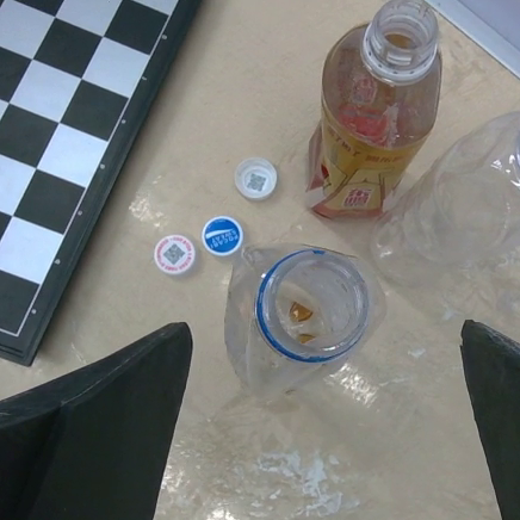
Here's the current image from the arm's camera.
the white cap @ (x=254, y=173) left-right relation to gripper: Left.
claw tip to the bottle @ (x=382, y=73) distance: 11.5 centimetres.
